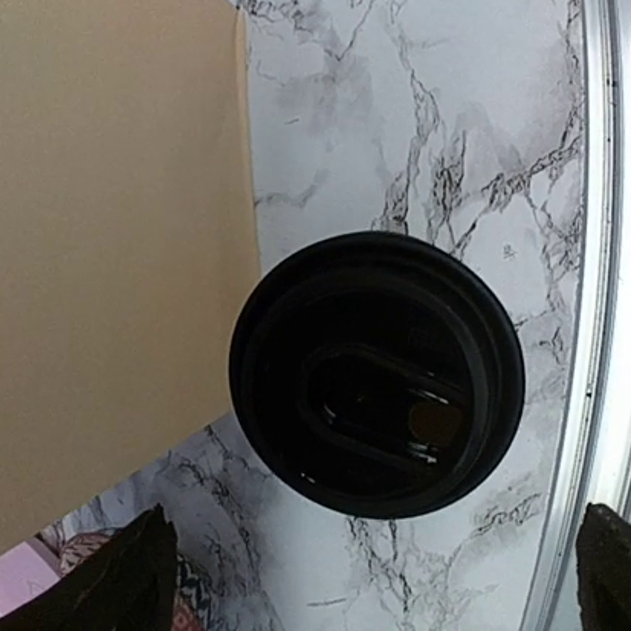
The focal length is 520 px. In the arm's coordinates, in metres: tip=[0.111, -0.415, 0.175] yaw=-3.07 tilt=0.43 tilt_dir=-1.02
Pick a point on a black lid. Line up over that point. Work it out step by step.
Black lid: at (379, 362)
Where the gripper would land: (408, 461)
Gap right in the picture ≈ -0.007 m
Gap up in the picture ≈ 0.028 m
Picture right, in the arm's axes = (cos(yaw), sin(yaw)) = (cos(-3.07), sin(-3.07)) = (-0.997, -0.072)
Picture up, in the arm's axes = (-sin(yaw), cos(yaw)) = (0.072, -0.997)
Move = gap right × picture right + gap up × picture up = -0.007 × (-0.997, -0.072) + 0.028 × (0.072, -0.997) = (0.009, -0.027) m
Goal = tip + move = (0.111, -0.415) + (0.009, -0.027) = (0.120, -0.442) m
Length of the move = √(0.009² + (-0.027)²) = 0.028 m
Lined up already (within 0.02 m)? 0.028 ≥ 0.02, so no
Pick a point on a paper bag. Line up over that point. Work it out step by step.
Paper bag: at (66, 260)
Where the gripper would land: (408, 461)
Gap right in the picture ≈ -0.099 m
Gap up in the picture ≈ 0.057 m
Picture right, in the arm's axes = (cos(yaw), sin(yaw)) = (cos(-3.07), sin(-3.07)) = (-0.997, -0.072)
Picture up, in the arm's axes = (-sin(yaw), cos(yaw)) = (0.072, -0.997)
Move = gap right × picture right + gap up × picture up = -0.099 × (-0.997, -0.072) + 0.057 × (0.072, -0.997) = (0.103, -0.050) m
Goal = tip + move = (0.111, -0.415) + (0.103, -0.050) = (0.214, -0.465) m
Length of the move = √(0.103² + (-0.050)²) = 0.114 m
Lined up already (within 0.02 m)? 0.114 ≥ 0.02, so no
